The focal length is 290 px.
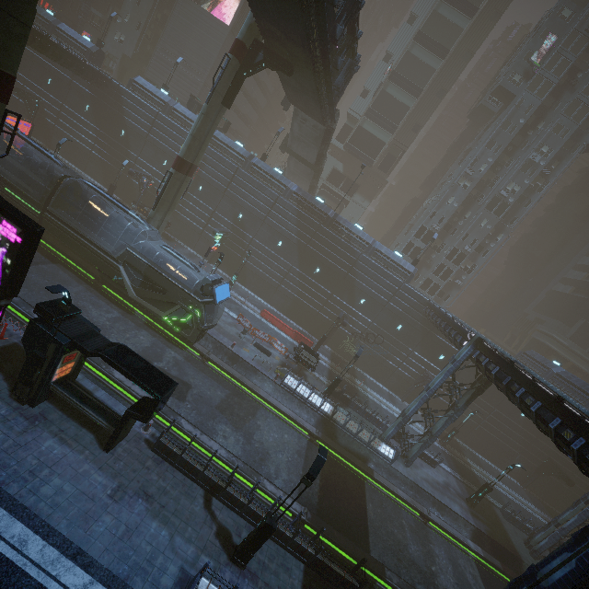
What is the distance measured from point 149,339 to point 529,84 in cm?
5700

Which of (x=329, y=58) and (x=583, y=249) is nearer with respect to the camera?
(x=329, y=58)

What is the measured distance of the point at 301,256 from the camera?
1427 inches

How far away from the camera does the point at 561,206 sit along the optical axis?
181 feet

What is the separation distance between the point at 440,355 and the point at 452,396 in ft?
46.5

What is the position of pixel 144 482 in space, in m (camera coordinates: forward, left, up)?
(11.83, 6.04, -7.56)

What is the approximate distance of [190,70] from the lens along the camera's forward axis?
4484 cm

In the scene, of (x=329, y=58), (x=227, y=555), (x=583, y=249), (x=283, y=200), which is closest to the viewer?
(x=227, y=555)

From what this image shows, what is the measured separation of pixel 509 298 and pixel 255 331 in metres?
53.9

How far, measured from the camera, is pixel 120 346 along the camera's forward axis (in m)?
11.9

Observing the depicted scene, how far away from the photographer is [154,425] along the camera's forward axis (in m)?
15.3

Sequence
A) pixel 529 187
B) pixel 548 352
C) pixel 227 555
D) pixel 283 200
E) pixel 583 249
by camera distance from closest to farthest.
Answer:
pixel 227 555, pixel 283 200, pixel 529 187, pixel 548 352, pixel 583 249

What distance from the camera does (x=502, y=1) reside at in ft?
143

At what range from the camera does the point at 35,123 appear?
38969 mm

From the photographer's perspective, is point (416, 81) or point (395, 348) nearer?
point (395, 348)

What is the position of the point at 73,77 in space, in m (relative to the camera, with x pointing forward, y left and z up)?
(36.75, 27.62, 27.05)

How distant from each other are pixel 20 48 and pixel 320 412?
83.8 feet

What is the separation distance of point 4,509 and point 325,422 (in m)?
18.7

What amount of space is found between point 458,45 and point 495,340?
50.6 metres

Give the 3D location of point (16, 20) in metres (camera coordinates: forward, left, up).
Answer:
(10.22, 9.66, 9.50)

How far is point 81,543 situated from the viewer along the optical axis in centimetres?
930

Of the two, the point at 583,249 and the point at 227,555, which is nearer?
the point at 227,555

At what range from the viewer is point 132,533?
33.7 feet
